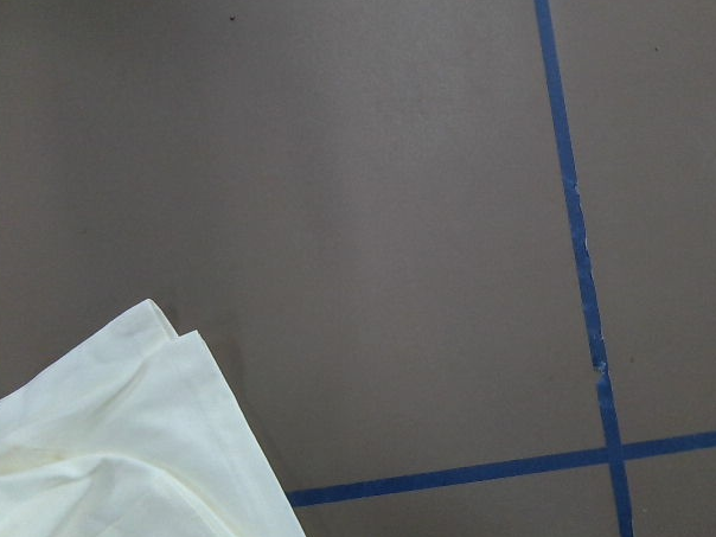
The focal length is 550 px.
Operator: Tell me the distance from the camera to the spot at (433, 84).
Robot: roughly 37.3 centimeters
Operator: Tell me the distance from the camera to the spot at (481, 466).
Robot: roughly 34.6 centimeters
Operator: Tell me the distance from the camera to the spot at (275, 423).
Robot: roughly 34.7 centimeters
